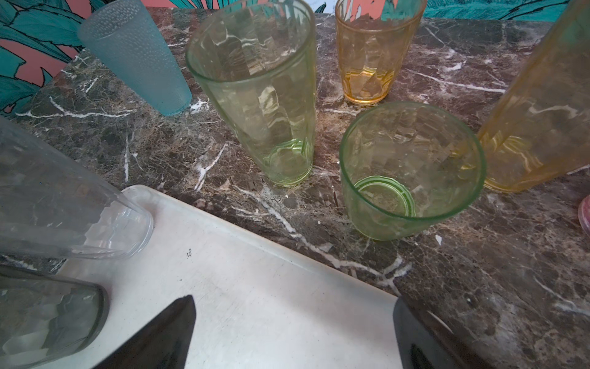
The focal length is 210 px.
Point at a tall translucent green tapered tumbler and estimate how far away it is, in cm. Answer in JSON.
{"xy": [240, 41], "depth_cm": 16.0}
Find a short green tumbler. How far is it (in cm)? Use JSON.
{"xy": [429, 172], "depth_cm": 17.0}
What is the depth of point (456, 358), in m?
0.061
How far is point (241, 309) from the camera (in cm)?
19.1
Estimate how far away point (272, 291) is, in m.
0.193
